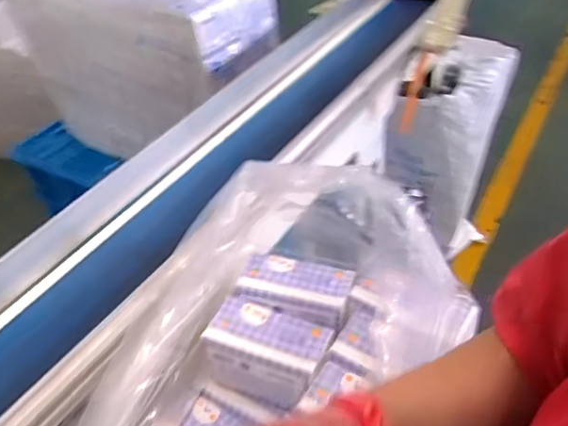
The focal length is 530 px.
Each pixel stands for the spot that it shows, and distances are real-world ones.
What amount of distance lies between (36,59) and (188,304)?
116.6cm

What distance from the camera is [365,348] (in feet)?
1.641

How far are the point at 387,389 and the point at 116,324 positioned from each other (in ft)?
0.872

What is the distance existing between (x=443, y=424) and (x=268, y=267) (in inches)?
11.32

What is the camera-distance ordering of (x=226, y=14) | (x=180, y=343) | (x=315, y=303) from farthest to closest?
1. (x=226, y=14)
2. (x=315, y=303)
3. (x=180, y=343)

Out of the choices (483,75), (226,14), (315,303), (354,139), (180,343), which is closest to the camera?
(180,343)

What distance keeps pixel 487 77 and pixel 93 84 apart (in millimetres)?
995

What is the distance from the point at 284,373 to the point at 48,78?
124.0 cm

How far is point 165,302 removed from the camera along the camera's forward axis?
19.64 inches

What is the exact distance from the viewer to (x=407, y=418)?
0.324m

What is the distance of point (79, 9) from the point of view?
1.196 metres

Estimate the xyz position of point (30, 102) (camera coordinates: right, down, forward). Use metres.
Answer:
(-0.978, -0.424, 2.109)

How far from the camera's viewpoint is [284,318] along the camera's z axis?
1.736 feet

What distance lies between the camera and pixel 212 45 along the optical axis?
1063 millimetres

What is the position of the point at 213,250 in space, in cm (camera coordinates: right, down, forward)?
(-6.9, 3.7, 51.8)

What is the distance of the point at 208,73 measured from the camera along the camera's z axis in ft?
3.516

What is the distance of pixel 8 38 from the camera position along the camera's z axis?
6.275 ft

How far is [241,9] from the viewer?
1.108 metres

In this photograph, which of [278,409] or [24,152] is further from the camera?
[24,152]

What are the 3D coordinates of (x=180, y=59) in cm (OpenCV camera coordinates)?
(-19.9, -29.4, 105.2)

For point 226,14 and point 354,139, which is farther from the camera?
point 226,14

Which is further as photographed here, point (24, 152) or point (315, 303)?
point (24, 152)

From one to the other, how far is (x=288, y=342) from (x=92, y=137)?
120.6 centimetres
